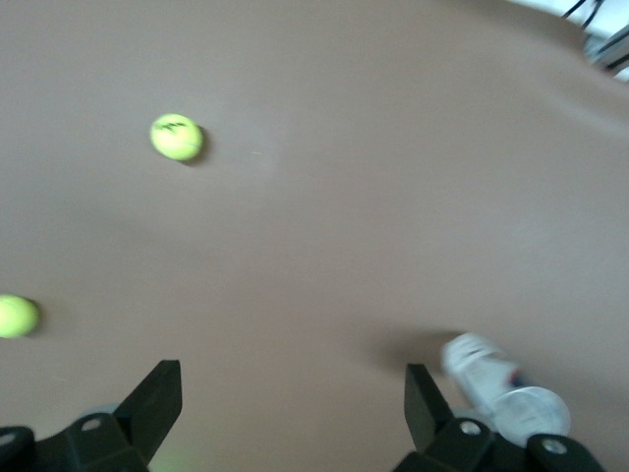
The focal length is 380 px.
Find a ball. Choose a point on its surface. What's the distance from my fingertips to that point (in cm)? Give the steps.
Where the fingertips would meet: at (293, 384), depth ≈ 16.4 cm
Ball: at (175, 135), depth ≈ 56.9 cm
Forward = object depth - fingertip depth = 56.9 - 16.4 = 40.5 cm
Right of the fingertips ≈ -20.3 cm
Down from the fingertips ≈ -22.0 cm
Total distance = √(forward² + right² + down²) = √(40.5² + (-20.3)² + (-22.0)²) = 50.4 cm
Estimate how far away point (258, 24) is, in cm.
60.5
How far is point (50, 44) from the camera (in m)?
0.63
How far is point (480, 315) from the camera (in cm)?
60.8
